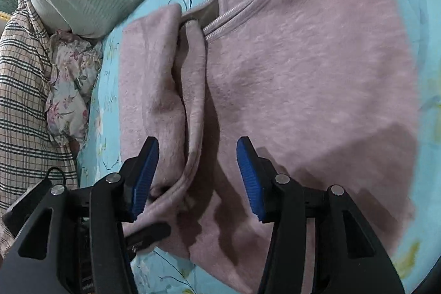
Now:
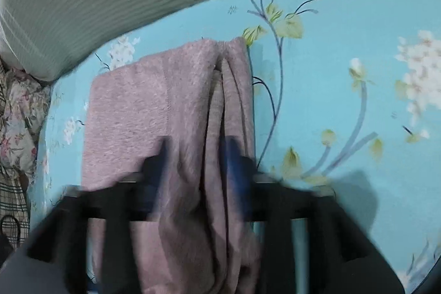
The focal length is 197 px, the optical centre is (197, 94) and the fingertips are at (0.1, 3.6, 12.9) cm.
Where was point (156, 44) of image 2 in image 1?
out of view
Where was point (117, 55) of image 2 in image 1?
out of view
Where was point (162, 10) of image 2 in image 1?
out of view
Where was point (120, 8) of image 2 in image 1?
out of view
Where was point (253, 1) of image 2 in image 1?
out of view
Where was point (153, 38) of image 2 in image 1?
out of view
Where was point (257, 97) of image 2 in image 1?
[398, 0]
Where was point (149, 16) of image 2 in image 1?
out of view
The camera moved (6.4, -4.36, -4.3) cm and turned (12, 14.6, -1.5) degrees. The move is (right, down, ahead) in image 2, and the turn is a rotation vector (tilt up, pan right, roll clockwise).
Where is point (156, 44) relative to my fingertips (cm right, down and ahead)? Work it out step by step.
In image 1: out of view, so can't triangulate
Estimated depth ≈ 25.5 cm
Right of the camera ≈ -5.5 cm
Down from the camera ≈ -6.6 cm
Offset = (right, down, depth) - fingertips = (-5.5, -6.6, 25.5) - (0.1, 3.6, 12.9) = (-5.6, -10.2, 12.6) cm
Between the fingers? no
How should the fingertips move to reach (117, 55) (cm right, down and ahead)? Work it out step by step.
In image 1: out of view, so can't triangulate
Estimated depth ≈ 31.0 cm
Right of the camera ≈ -13.5 cm
Down from the camera ≈ -6.5 cm
Offset = (right, down, depth) - fingertips = (-13.5, -6.5, 31.0) - (0.1, 3.6, 12.9) = (-13.6, -10.1, 18.1) cm
Between the fingers? no
